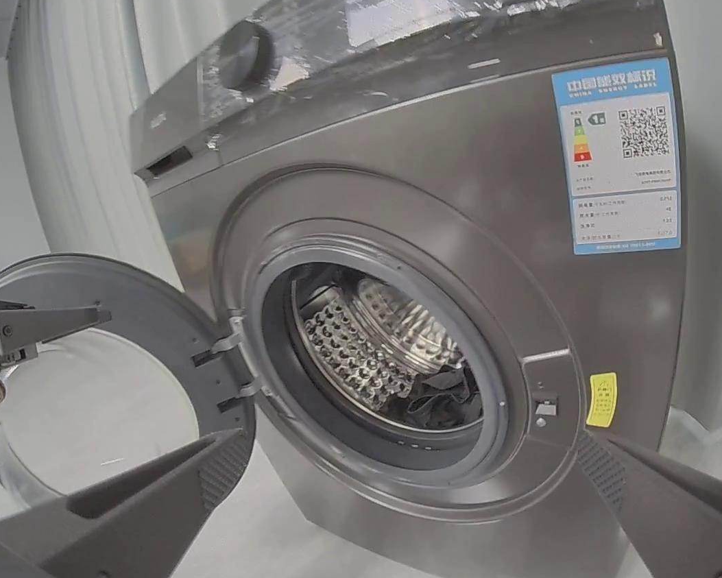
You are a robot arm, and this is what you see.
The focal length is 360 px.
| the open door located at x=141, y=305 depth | 414 millimetres. |
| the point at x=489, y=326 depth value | 272 millimetres. |
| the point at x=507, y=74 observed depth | 173 millimetres. |
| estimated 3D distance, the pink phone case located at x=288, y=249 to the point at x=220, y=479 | No pink phone case in this image. |
